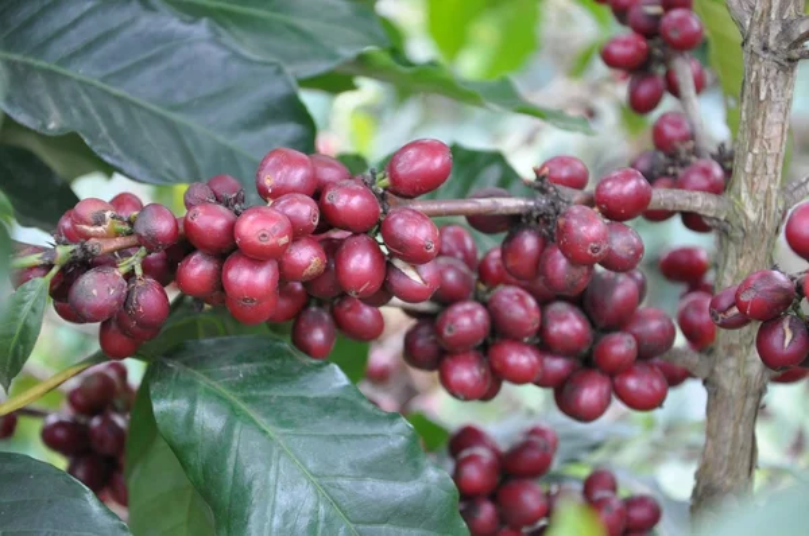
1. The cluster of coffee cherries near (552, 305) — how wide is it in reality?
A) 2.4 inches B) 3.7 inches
A)
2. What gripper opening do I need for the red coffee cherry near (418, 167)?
0.5 inches.
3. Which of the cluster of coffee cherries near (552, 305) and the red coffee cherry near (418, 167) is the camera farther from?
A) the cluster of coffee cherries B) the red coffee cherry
A)
